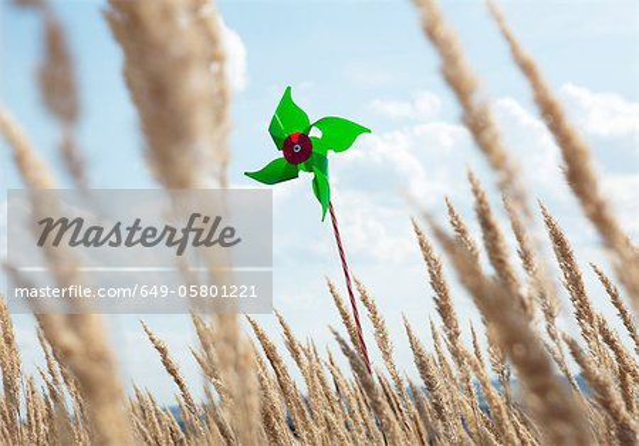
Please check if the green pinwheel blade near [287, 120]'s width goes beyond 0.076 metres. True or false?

false

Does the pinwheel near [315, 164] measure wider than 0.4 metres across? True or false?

false

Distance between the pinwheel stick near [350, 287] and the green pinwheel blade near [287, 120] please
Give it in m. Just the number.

0.35

